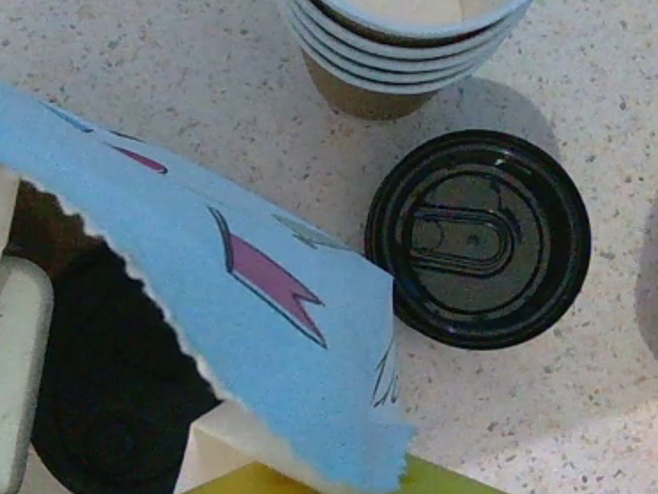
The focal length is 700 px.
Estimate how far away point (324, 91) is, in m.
0.31
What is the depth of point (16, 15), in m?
0.33
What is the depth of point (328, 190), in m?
0.33
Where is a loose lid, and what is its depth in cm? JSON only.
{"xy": [478, 239], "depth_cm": 29.7}
